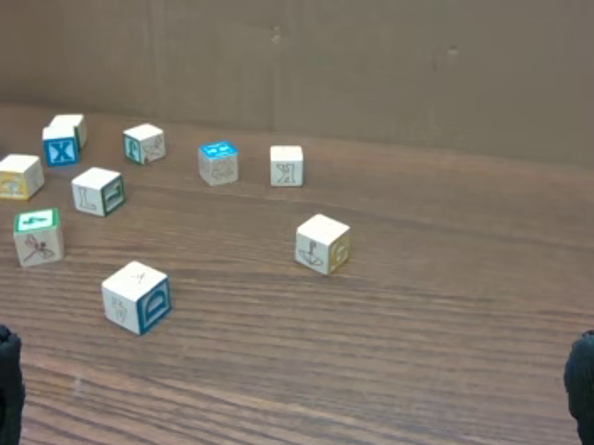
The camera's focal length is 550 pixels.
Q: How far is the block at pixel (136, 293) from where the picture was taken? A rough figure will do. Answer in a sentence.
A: It's about 0.34 metres away.
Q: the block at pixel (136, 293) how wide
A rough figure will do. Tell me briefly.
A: Best guess: 0.04 metres.
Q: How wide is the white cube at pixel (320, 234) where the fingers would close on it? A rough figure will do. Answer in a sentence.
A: I'd say 0.04 metres.
